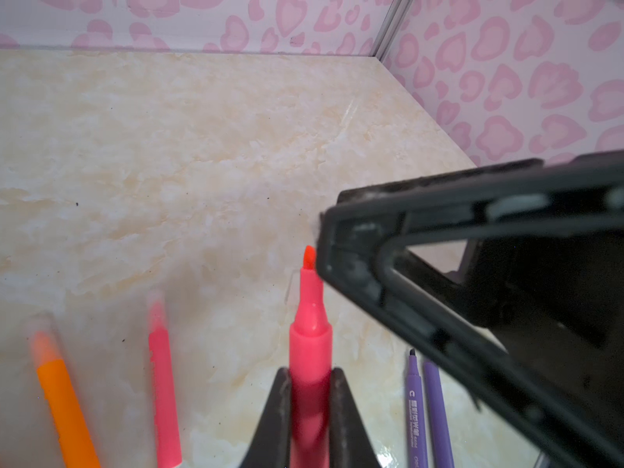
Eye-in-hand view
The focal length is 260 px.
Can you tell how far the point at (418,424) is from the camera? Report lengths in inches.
10.2 inches
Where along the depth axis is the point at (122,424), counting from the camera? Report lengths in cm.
19.6 centimetres
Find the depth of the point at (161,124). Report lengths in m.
0.350 metres
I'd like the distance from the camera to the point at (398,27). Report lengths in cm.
67.8 centimetres
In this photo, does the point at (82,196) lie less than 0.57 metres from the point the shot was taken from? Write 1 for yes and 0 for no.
1
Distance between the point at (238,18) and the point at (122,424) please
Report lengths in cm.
58.8 centimetres
